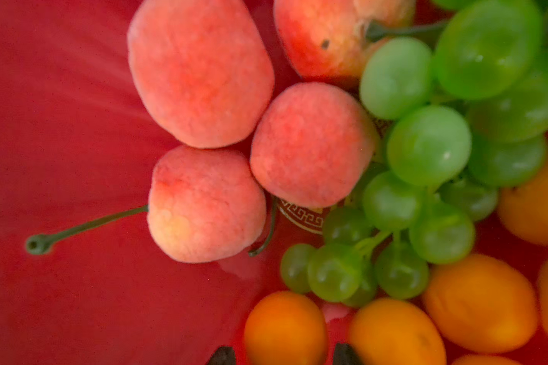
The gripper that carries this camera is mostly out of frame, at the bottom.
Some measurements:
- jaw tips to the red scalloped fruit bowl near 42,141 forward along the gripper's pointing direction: 2.9cm
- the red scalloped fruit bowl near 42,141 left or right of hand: left
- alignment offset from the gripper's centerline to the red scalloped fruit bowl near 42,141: 8.7cm to the left, 6.8cm up
